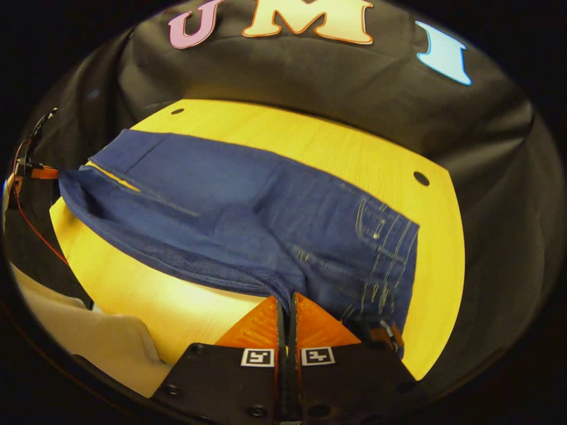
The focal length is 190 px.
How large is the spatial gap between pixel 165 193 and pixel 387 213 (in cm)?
39.8

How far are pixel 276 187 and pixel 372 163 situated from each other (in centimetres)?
23.8

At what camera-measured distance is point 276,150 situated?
0.381m

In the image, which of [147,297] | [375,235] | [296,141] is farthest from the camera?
[296,141]

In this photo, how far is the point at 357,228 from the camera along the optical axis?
277 millimetres

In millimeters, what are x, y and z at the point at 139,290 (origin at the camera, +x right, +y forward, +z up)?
(-215, 195, -129)

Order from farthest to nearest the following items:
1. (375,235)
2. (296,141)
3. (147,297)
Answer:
(296,141)
(375,235)
(147,297)

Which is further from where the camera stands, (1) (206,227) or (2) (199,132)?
(2) (199,132)

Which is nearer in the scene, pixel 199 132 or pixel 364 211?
pixel 364 211

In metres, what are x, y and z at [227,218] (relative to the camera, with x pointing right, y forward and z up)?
(-0.082, 0.268, -0.010)

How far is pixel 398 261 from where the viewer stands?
9.62 inches

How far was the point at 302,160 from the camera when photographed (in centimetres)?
36.5

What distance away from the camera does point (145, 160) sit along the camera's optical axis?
13.71 inches

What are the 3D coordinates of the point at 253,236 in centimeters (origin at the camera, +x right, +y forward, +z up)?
(-4.1, 25.4, -3.7)

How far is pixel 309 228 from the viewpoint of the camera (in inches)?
10.78

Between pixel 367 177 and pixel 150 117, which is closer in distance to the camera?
pixel 367 177

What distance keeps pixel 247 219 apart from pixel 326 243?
120 mm

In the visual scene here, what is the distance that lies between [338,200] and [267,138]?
234 mm

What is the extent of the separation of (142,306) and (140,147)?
0.453m

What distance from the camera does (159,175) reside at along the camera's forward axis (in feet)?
1.051

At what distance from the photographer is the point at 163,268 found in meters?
0.217

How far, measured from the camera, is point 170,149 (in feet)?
1.217

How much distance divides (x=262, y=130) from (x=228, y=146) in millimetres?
103
